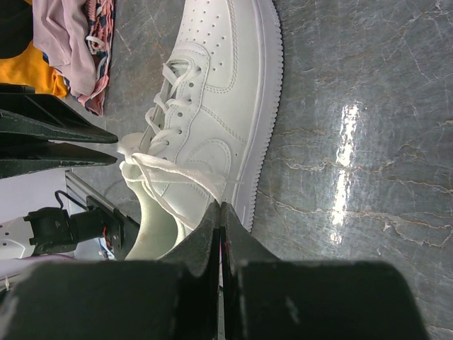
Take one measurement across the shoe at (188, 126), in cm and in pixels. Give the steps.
Actual size ≈ 11.2 cm
Opposite edges: (145, 117), (268, 144)
Size in the image = √((268 − 145)² + (144 − 117)²) = 126 px
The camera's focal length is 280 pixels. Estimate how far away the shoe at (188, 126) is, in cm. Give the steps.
Depth = focal length × actual size ÷ size in the image = 280 × 11.2 ÷ 126 = 24.9 cm
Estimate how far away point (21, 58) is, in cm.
59.3
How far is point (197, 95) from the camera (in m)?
0.226
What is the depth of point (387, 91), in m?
0.186
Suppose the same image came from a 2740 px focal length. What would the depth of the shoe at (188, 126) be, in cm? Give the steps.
Depth = focal length × actual size ÷ size in the image = 2740 × 11.2 ÷ 126 = 243.6 cm
